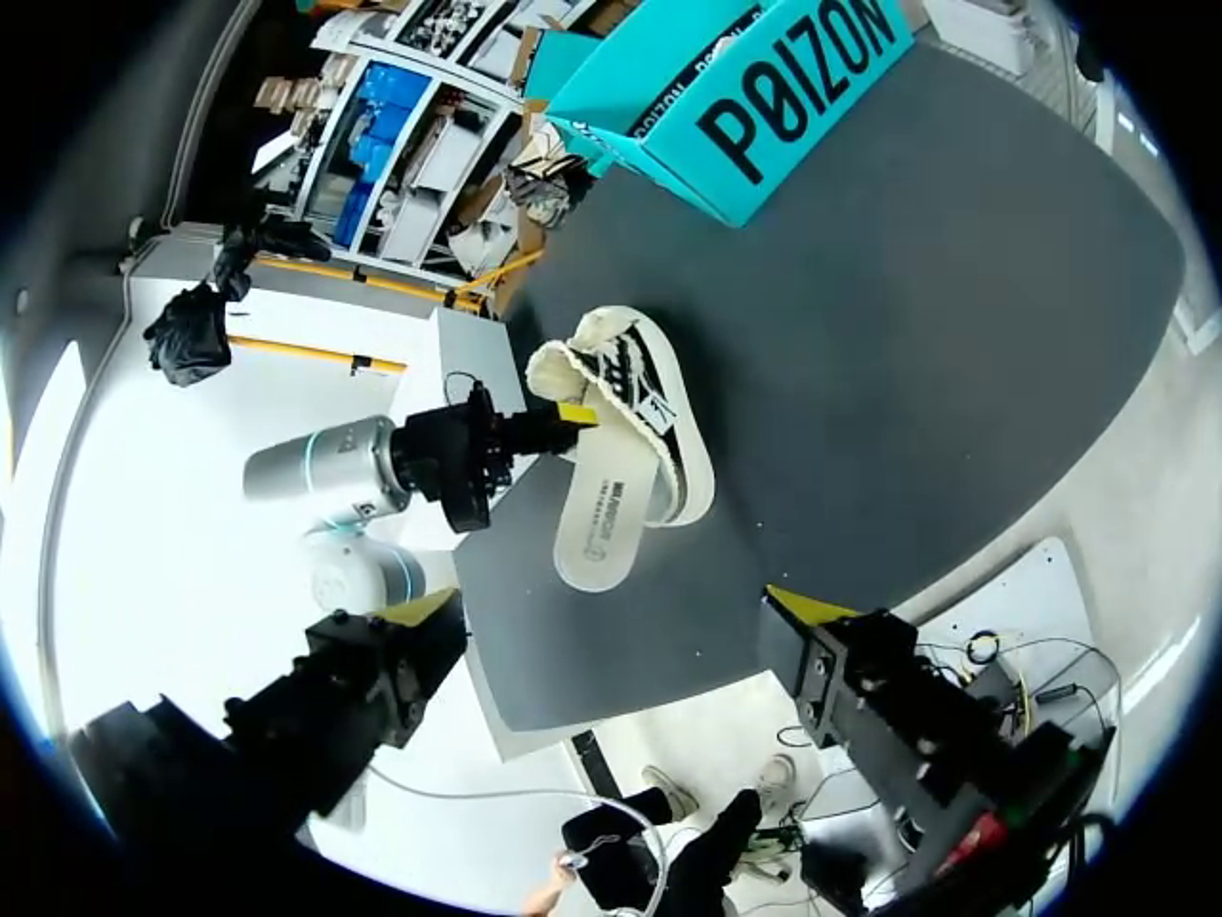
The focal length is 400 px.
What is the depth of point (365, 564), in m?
0.314
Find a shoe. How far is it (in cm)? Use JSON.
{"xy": [669, 788], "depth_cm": 115.5}
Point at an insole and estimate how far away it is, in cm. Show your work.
Pixel: (604, 514)
Opposite edges: (571, 485), (649, 501)
Apparent size = sqrt((649 - 571)^2 + (501 - 485)^2) = 80 px
Real size: about 6.8 cm
Depth = focal length * real size / apparent size = 400 * 6.8 / 80 = 34.0 cm
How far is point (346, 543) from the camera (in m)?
0.313
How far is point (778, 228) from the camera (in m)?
0.326
